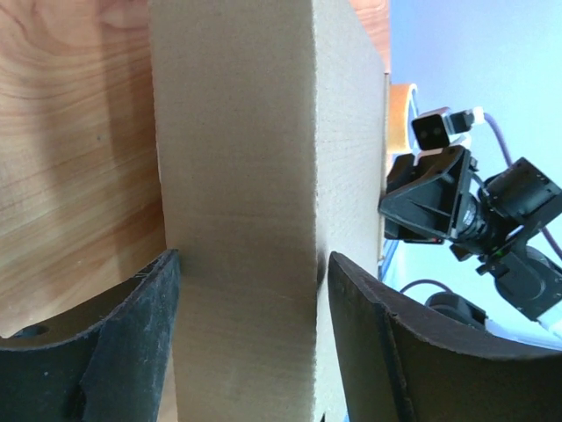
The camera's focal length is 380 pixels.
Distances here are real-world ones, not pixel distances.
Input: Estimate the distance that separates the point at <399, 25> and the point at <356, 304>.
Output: ~654 mm
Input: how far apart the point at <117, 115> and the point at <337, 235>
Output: ~111 mm
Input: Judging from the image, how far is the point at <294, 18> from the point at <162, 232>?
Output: ~126 mm
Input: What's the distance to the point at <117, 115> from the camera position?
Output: ~166 mm
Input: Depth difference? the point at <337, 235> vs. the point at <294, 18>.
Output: ~50 mm
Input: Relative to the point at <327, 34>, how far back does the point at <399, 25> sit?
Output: ~514 mm
